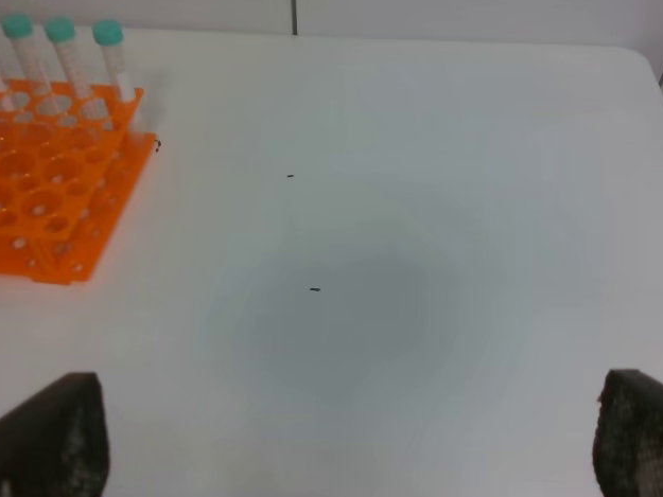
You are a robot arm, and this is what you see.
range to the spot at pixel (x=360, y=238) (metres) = 0.505
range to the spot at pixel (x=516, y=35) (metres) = 0.690
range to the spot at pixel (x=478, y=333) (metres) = 0.448
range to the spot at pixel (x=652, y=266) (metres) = 0.493
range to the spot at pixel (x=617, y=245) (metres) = 0.506
